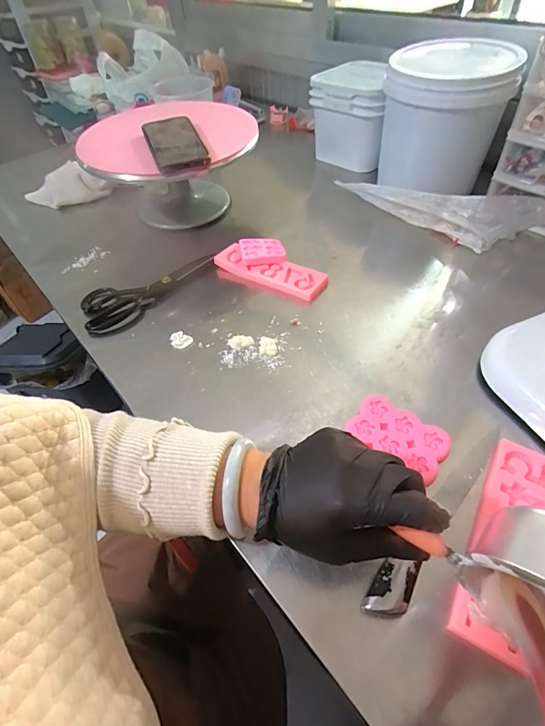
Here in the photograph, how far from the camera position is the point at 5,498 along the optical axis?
0.28 m

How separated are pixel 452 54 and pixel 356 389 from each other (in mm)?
663

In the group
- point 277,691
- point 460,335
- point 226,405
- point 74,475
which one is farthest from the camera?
point 277,691

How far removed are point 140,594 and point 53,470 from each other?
0.30m

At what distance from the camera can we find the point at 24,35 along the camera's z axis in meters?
1.55

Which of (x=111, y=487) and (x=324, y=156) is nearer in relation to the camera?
(x=111, y=487)

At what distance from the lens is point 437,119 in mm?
609

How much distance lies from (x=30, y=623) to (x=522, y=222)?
2.388 feet

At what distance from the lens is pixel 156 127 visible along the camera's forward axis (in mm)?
617

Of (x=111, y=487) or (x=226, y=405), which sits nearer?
(x=111, y=487)

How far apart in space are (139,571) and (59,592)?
0.28 meters

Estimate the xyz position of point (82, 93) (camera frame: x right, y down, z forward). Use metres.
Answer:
(-0.711, -1.009, 1.408)

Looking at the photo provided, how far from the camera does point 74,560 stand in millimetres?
301

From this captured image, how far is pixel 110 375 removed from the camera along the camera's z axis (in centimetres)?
46.2

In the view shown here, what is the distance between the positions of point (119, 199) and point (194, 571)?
70.7cm

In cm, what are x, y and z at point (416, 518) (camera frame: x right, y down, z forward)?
(8.7, 9.4, 22.8)

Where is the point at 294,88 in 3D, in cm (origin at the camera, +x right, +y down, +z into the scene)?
(5.9, -75.1, 102.8)

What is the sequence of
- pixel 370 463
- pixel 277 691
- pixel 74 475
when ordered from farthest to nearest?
pixel 277 691 > pixel 74 475 > pixel 370 463

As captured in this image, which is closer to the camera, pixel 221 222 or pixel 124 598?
pixel 124 598

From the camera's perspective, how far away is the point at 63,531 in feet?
0.99

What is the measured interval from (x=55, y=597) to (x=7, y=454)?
0.11m

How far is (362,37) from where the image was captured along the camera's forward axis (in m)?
0.93

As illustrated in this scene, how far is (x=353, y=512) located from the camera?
0.784 ft
